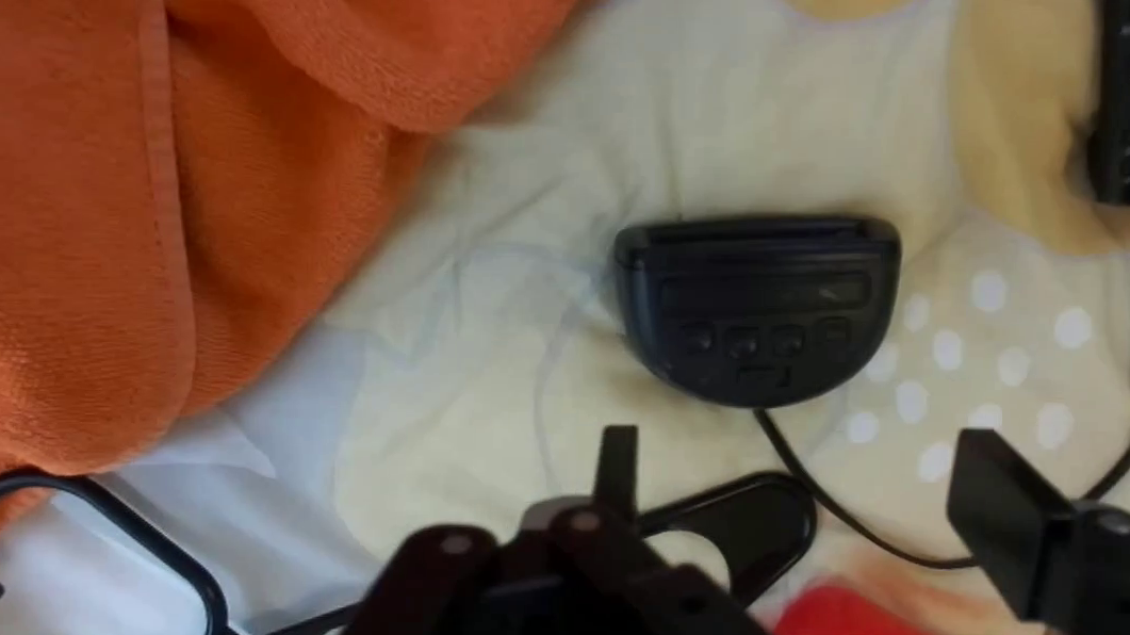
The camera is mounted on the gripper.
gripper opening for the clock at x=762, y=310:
3.7 inches
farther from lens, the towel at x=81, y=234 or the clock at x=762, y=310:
The clock
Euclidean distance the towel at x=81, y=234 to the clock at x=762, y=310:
7.8 inches
